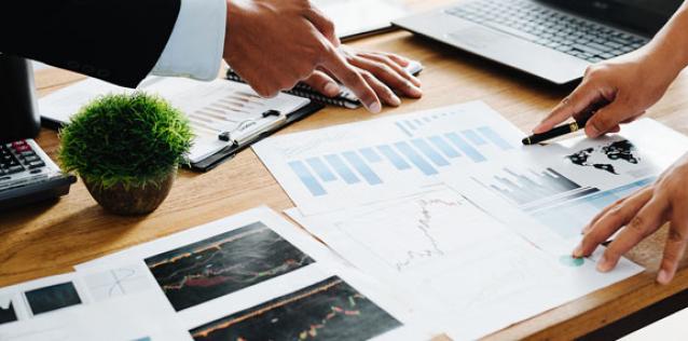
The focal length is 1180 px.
distance the terracotta plant pot located at (132, 196) to the clipboard located at (248, 144): 0.18 m
real distance the white paper document located at (385, 154) to the black pen located at (565, 126): 0.20 m
the white paper document located at (385, 154) range from camera: 1.20 m
the black pen located at (565, 126) camera distance: 1.24 m
more remote of the terracotta plant pot and the spot at (190, 96): the spot at (190, 96)
the spot at (217, 16) depth (from camera): 1.10 m
